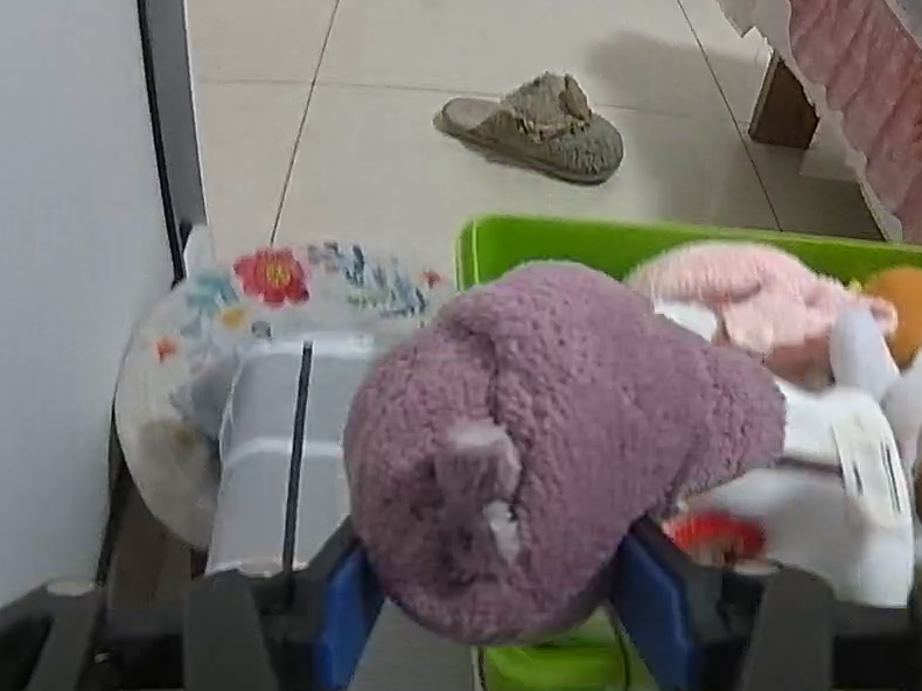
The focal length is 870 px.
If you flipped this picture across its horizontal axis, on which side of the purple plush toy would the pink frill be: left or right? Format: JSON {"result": "right"}
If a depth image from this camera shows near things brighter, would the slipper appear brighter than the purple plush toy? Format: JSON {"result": "no"}
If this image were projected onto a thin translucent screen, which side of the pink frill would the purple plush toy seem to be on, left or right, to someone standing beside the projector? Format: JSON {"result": "left"}
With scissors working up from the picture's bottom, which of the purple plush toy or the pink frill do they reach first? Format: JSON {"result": "the purple plush toy"}
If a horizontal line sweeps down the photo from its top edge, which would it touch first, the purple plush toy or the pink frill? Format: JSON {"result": "the pink frill"}
